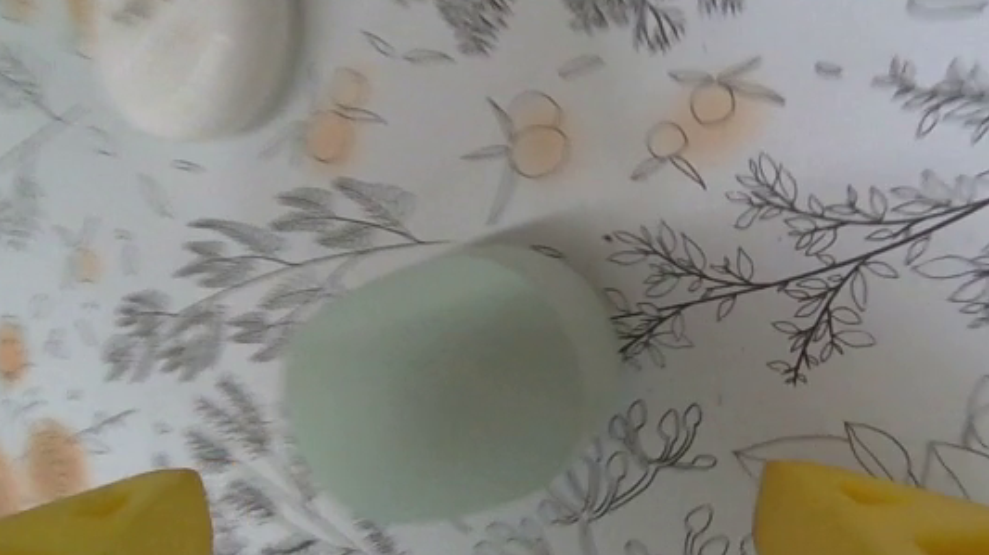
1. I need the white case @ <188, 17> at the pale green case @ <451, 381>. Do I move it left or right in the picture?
right
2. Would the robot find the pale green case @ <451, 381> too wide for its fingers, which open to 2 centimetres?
yes
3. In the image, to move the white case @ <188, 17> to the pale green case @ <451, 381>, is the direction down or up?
down
